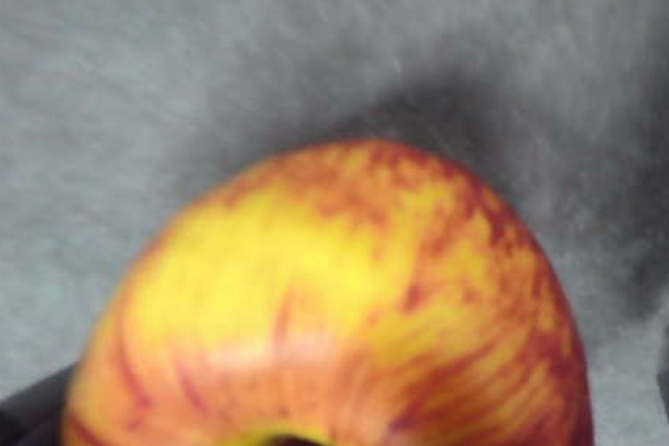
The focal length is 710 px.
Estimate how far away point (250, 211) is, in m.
0.08
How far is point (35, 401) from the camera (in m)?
0.10
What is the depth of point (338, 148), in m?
0.09
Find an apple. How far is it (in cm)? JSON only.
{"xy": [325, 354], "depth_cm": 7.4}
